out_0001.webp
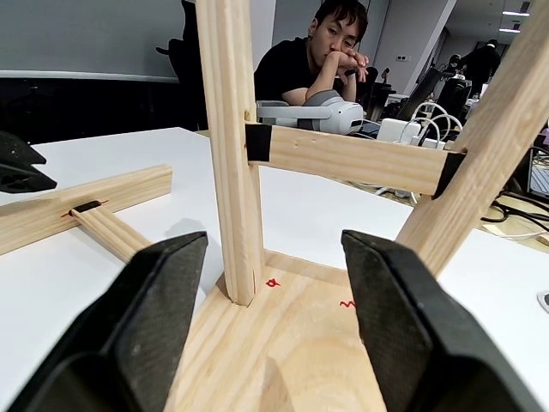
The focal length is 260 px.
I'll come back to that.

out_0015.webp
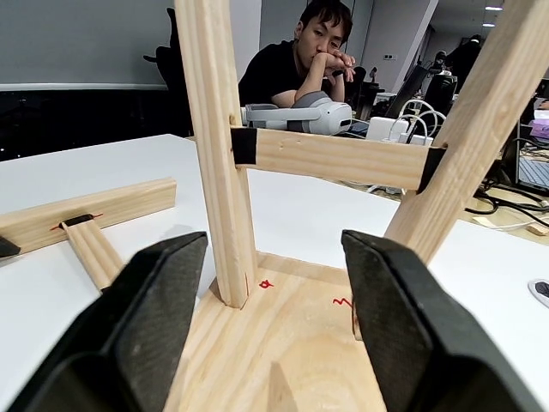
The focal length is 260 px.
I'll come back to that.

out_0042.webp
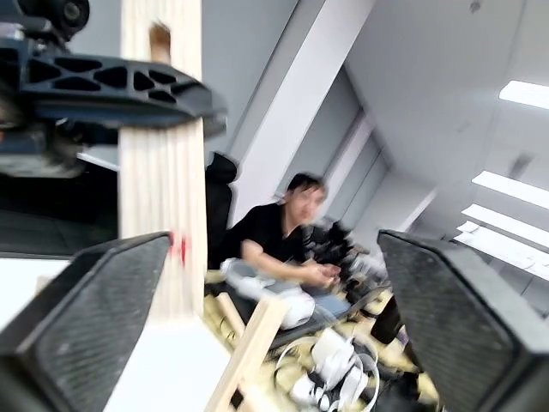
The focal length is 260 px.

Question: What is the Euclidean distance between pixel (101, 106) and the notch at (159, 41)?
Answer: Roughly 54 millimeters.

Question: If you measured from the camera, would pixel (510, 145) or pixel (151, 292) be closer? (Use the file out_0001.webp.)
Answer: Pixel (151, 292).

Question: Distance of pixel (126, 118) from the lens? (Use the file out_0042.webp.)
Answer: Roughly 116 millimeters.

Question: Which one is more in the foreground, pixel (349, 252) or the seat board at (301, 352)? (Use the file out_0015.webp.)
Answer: Pixel (349, 252).

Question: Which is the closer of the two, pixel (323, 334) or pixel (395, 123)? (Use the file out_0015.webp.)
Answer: Pixel (323, 334).

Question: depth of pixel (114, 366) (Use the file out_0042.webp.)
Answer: Roughly 65 millimeters.

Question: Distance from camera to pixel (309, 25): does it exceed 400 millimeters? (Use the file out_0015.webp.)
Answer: Yes.

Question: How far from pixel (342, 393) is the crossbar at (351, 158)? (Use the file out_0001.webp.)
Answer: Roughly 127 millimeters.

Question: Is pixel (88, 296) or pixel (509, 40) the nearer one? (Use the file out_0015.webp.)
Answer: Pixel (509, 40).

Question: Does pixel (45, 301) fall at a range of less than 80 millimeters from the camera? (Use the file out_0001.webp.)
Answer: No.

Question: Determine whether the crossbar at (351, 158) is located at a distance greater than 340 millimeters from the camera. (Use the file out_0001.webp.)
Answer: No.

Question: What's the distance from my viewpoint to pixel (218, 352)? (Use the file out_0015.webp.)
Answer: Roughly 151 millimeters.

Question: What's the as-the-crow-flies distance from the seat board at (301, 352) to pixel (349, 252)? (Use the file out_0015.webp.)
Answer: Roughly 89 millimeters.

